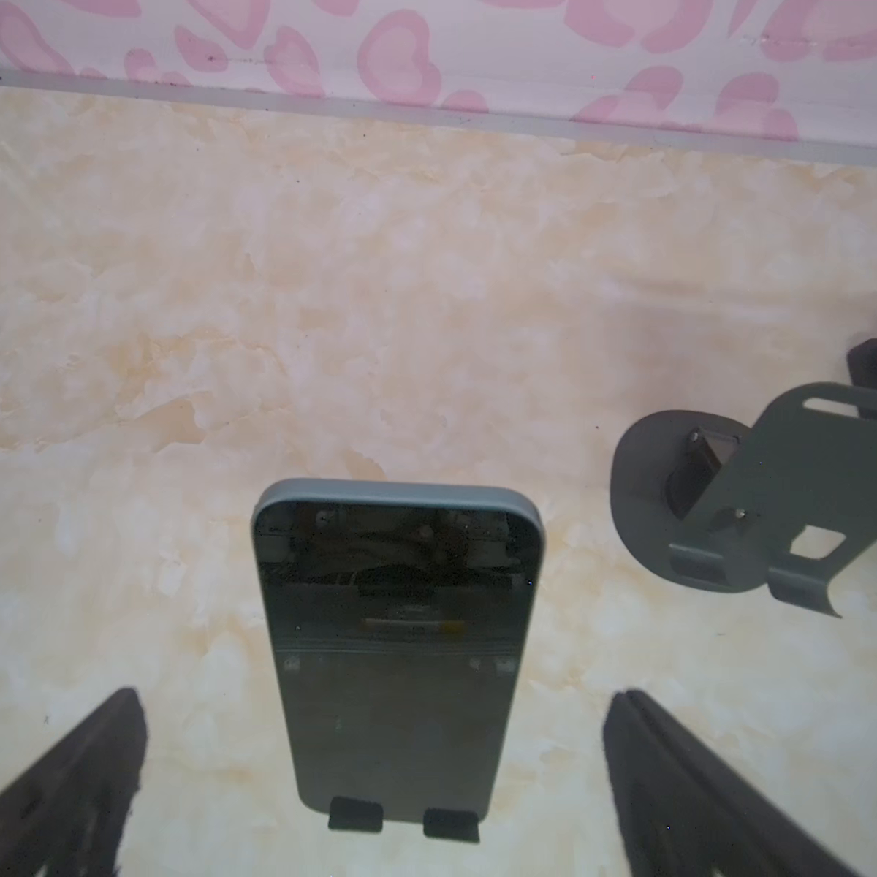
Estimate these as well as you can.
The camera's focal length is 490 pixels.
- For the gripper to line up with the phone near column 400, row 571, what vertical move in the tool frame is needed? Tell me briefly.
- A correction of 0.6 cm up.
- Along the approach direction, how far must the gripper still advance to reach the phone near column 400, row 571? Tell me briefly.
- Estimated 3.4 cm.
